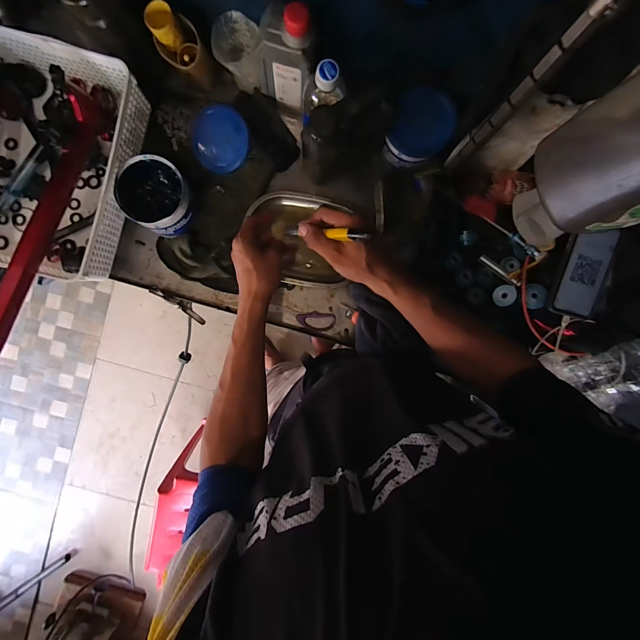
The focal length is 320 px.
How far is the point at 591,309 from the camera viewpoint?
522mm

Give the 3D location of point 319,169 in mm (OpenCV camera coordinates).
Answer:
(-1, -222, 464)

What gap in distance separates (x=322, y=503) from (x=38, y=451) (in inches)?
71.38

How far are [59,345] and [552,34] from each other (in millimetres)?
1850

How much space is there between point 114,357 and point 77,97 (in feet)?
4.03

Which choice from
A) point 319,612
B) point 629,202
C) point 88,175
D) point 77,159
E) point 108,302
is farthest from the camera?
point 108,302

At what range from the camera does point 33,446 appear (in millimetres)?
1439

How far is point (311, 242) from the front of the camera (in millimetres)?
416

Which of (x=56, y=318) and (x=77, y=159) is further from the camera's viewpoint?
(x=56, y=318)

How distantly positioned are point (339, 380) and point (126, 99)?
51.1 cm

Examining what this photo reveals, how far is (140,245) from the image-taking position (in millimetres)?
557

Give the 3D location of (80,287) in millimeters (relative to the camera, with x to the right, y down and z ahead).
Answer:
(-1066, -145, 1396)

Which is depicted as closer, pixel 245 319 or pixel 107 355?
pixel 245 319

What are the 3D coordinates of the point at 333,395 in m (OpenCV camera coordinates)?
(0.017, 0.097, 0.415)

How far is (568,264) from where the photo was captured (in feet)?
1.66

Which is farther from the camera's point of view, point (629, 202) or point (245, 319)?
point (245, 319)

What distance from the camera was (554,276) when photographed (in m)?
0.52

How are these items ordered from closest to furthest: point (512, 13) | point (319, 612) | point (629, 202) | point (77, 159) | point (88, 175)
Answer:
point (629, 202) → point (319, 612) → point (512, 13) → point (77, 159) → point (88, 175)

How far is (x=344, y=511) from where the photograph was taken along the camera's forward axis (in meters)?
0.24

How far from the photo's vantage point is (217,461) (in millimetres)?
387

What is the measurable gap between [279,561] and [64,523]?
1875 millimetres

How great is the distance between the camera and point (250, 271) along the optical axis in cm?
43.8

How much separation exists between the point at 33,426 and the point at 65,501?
382 mm
